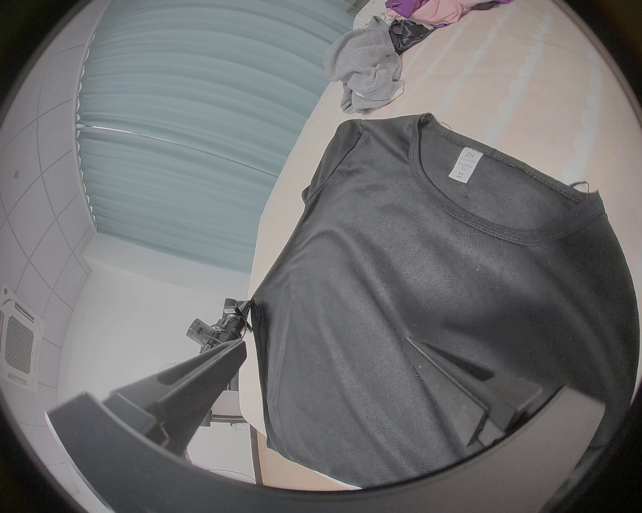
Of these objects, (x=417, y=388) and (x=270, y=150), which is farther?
(x=270, y=150)

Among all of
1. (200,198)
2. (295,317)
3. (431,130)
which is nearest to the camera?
(431,130)

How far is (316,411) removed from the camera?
0.188 metres

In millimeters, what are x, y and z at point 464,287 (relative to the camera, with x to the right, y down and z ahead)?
(99, 21, 97)

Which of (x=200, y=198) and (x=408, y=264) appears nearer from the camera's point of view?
(x=408, y=264)

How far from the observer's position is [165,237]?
1789 millimetres

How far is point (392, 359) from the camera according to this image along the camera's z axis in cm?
12.9

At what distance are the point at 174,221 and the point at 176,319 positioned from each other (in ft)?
4.053

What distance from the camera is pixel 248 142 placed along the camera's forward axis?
1.249 meters

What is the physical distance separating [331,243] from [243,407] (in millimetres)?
794

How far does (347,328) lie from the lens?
0.188 meters

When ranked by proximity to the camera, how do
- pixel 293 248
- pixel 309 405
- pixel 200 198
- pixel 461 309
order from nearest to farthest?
pixel 461 309
pixel 309 405
pixel 293 248
pixel 200 198

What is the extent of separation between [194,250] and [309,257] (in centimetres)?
245.0

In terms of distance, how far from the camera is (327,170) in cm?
29.7

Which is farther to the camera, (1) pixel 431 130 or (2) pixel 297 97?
(2) pixel 297 97

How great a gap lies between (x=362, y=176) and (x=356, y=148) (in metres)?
0.066

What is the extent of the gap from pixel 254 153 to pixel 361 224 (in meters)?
1.543

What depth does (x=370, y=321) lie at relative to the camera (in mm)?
163

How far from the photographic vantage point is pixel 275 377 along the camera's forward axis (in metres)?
0.331

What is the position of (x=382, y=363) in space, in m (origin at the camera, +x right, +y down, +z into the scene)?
(0.056, 0.097, 0.136)

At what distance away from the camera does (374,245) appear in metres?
0.185

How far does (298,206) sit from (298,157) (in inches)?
15.76

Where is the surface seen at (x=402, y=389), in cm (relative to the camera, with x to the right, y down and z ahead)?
(6.6, 10.7, 11.1)
